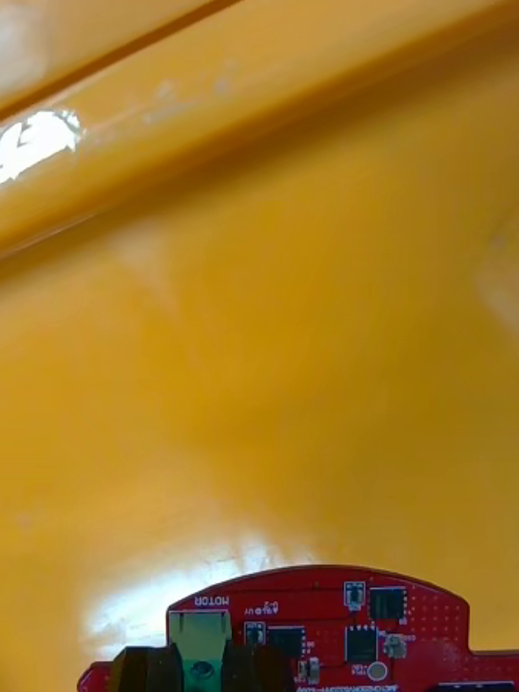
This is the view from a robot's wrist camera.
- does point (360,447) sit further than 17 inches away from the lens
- no
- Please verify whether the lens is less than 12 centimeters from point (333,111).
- no
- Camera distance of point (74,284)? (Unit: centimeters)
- ~16.7 centimeters
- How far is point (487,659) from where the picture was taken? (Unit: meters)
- ~0.118 meters
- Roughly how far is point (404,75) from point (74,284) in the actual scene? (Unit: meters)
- ~0.101 meters
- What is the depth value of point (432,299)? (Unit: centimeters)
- ~17.4 centimeters
